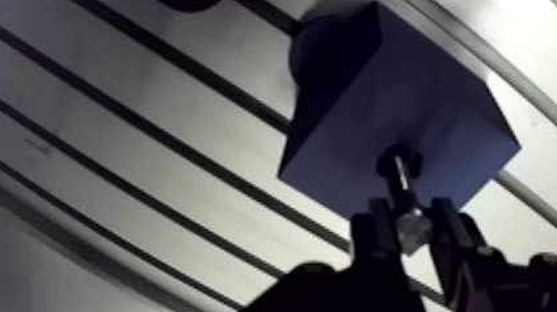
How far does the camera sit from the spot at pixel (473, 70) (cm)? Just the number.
24.6

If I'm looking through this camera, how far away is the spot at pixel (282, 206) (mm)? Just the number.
316

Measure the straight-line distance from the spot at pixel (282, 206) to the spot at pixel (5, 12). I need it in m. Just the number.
0.214

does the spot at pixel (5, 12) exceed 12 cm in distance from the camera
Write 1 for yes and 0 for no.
1

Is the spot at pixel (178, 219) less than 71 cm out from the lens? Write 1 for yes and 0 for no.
1

